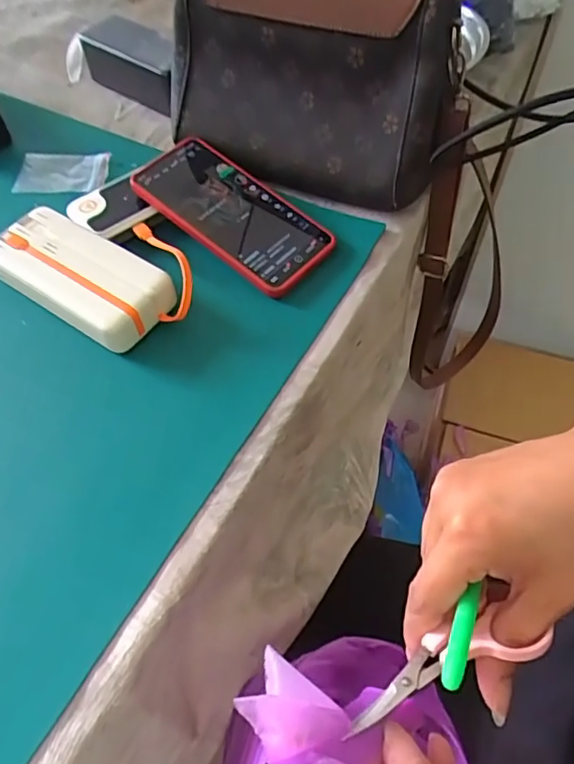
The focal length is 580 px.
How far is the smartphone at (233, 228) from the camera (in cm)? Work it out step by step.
Opposite edges: (159, 155), (310, 271)
Physical span across the view ≈ 15.1 cm
Span in the image = √((310 - 159)² + (271 - 155)²) = 190 px
Distance from the camera = focal length · physical span / span in the image = 580 · 15.1 / 190 = 46.1 cm
